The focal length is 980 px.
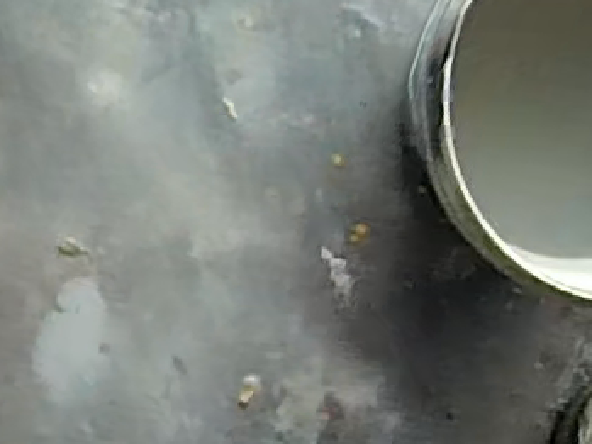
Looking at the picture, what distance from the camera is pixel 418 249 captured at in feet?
3.483

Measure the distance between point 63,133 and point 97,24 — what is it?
120 millimetres

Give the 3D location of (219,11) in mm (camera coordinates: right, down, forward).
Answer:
(-79, -220, 1031)

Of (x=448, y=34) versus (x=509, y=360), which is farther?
(x=509, y=360)

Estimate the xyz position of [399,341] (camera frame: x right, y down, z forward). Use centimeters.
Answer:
(11.5, 13.3, 107.9)

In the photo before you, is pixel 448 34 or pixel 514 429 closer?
pixel 448 34

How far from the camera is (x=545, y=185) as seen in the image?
0.974m

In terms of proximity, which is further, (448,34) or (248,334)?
(248,334)

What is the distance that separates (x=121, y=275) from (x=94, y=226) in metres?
0.060

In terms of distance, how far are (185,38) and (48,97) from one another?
158mm

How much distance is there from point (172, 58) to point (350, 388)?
1.339ft

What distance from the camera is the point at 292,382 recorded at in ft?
3.547

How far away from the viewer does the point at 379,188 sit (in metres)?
1.048

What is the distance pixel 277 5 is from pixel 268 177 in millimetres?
181

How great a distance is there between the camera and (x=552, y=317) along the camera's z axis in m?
1.085

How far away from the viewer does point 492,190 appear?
3.306 feet

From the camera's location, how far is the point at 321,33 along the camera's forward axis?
41.06 inches

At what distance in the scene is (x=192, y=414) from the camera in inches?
42.23

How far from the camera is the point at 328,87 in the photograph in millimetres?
1043

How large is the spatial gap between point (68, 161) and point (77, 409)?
0.886ft

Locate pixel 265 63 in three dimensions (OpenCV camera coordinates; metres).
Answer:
(-0.032, -0.168, 1.042)
